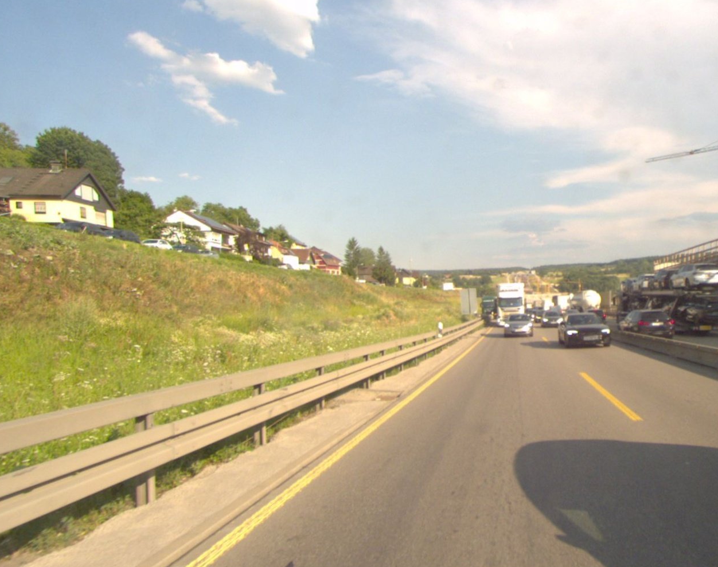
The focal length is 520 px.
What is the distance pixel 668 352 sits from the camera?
14585mm

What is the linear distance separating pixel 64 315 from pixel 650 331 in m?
21.4

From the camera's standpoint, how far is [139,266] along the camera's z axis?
2987 cm

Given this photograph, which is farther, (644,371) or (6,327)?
(6,327)

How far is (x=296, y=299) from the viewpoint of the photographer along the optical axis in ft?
172

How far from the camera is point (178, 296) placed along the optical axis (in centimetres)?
3012

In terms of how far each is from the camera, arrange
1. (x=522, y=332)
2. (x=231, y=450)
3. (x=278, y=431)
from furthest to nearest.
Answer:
(x=522, y=332) → (x=278, y=431) → (x=231, y=450)

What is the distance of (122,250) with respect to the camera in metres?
35.7

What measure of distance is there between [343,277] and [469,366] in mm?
63657

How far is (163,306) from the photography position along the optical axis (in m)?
27.6

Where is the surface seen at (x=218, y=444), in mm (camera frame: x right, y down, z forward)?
(-1221, 1555, 5516)

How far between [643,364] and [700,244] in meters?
30.9

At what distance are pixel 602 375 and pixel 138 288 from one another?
858 inches

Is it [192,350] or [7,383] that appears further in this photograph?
[192,350]

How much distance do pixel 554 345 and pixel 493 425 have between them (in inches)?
658

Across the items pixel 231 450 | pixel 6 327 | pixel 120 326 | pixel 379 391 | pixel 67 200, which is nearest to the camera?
pixel 231 450

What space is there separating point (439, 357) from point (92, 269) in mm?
15984

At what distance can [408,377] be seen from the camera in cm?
1362

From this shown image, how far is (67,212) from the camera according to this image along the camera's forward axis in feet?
227

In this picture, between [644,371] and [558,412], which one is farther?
[644,371]

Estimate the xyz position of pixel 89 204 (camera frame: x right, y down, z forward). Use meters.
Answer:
(-28.74, -8.68, 72.99)

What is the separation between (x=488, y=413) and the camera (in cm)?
835

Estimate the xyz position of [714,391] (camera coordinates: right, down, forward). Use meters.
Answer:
(6.76, 2.04, 8.42)
